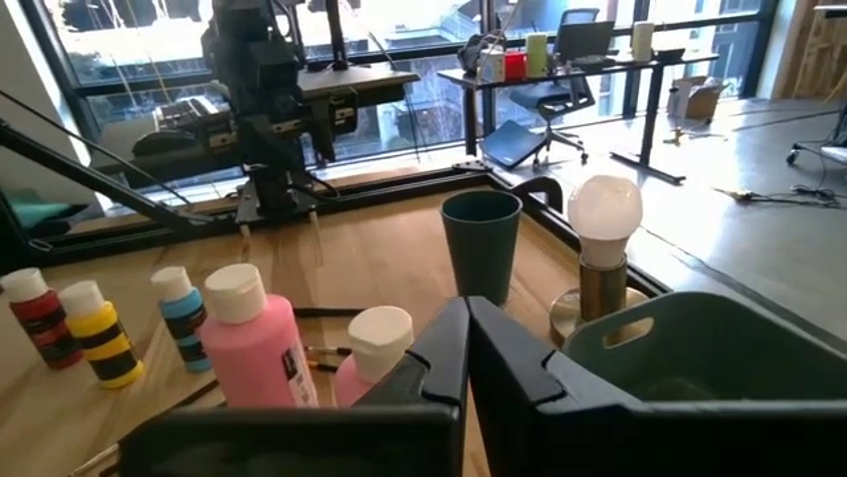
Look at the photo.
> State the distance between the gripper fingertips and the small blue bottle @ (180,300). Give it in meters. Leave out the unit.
0.347
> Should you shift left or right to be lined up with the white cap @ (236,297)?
left
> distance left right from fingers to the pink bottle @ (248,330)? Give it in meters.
0.108 to the left
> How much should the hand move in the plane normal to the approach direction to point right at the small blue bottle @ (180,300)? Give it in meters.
0.229 to the left, then 0.124 down
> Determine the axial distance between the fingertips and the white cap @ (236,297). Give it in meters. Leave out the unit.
0.099
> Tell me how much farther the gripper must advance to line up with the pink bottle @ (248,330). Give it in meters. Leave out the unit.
0.098
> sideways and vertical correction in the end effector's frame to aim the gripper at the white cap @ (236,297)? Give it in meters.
0.112 to the left, then 0.050 down
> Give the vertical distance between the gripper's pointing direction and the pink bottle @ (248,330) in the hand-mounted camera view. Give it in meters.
0.069 down
